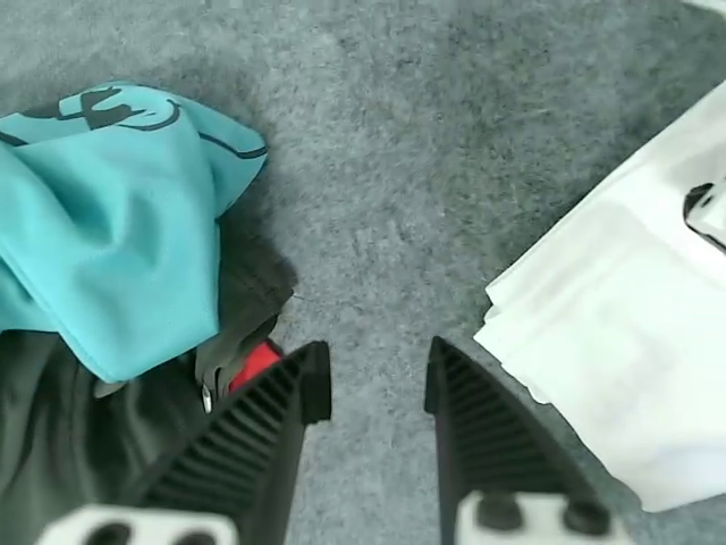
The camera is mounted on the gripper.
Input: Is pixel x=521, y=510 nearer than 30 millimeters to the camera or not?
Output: No.
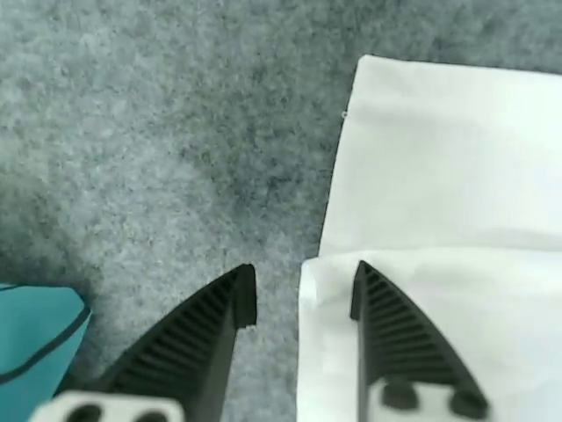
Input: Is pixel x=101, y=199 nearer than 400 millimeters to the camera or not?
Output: Yes.
